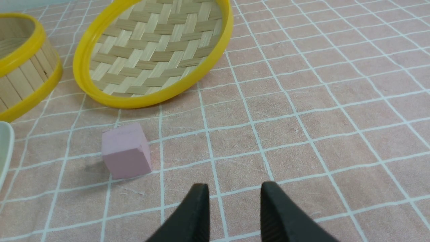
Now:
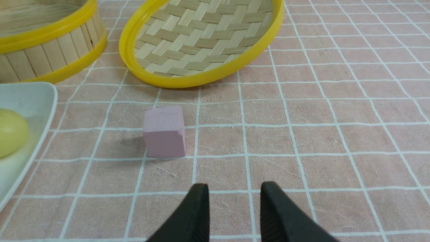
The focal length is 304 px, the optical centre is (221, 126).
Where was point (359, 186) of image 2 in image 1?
[323, 171]
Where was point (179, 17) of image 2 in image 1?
[131, 31]
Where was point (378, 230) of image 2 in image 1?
[345, 210]
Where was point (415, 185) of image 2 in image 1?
[376, 160]
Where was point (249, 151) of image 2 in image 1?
[214, 156]
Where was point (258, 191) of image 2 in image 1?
[227, 193]
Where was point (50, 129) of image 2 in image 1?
[10, 168]
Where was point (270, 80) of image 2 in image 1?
[229, 81]
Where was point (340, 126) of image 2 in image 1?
[300, 115]
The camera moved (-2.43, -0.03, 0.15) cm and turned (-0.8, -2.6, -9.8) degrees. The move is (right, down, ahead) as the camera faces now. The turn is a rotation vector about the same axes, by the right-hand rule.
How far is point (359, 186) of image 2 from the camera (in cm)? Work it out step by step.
Same point in image 1: (323, 171)
Lens distortion: small
Without the rotation = (323, 171) rotated by (0.8, 2.6, 9.8) degrees = (329, 185)
Parallax in x = 329 - 359 = -30 px
Pixels from centre = 329 - 221 = 108 px
Depth = (focal length × move right - pixels from centre × move ahead) / parallax = (304 × (-2.43) - 108 × 0.15) / (-30) = (-738.72 - 16.2) / (-30) = -754.92 / (-30) = 25.2 cm
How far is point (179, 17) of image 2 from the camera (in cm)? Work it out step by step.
Same point in image 1: (131, 31)
Lens distortion: small
Without the rotation = (131, 31) rotated by (0.8, 2.6, 9.8) degrees = (163, 15)
Parallax in x = 163 - 179 = -16 px
Pixels from centre = 163 - 221 = -58 px
Depth = (focal length × move right - pixels from centre × move ahead) / parallax = (304 × (-2.43) - (-58) × 0.15) / (-16) = (-738.72 - (-8.7)) / (-16) = -730.02 / (-16) = 45.6 cm
